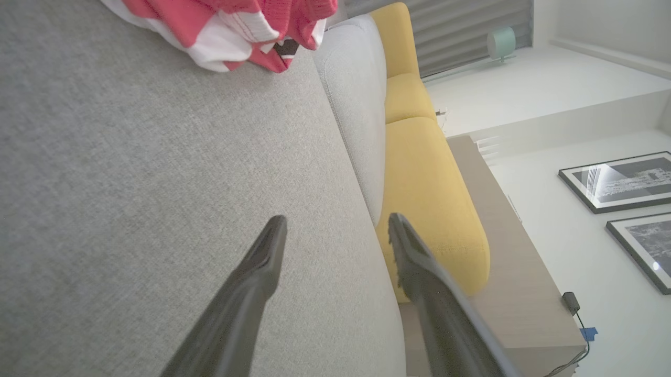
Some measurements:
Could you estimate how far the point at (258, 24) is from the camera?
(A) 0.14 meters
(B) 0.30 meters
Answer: A
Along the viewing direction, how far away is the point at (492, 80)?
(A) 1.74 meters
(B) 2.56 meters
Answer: B
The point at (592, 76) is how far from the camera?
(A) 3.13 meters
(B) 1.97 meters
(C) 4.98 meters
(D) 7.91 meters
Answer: B
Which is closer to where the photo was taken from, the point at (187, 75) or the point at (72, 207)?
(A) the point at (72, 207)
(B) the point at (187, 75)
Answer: A
